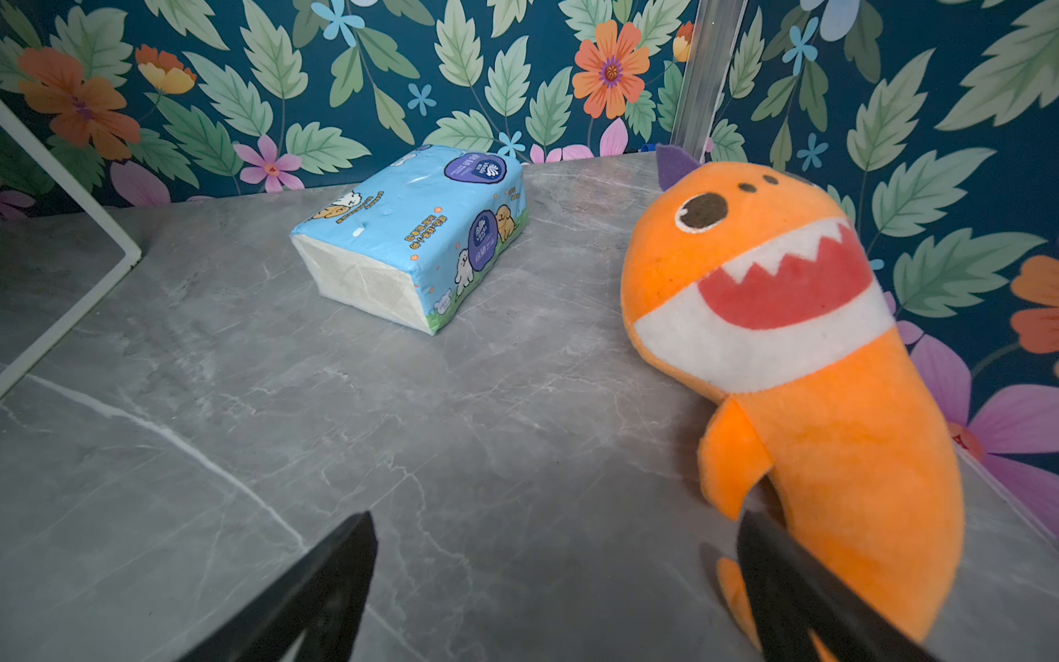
Which side of centre would the orange plush shark appear on in a copy of this photo wrongly mirrored left-to-right twice, left or right? Return JSON. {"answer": "right"}
Suppose the orange plush shark and the blue-and-white tissue pack trade spots. Would the orange plush shark then be the one farther left in the image? Return JSON. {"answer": "yes"}
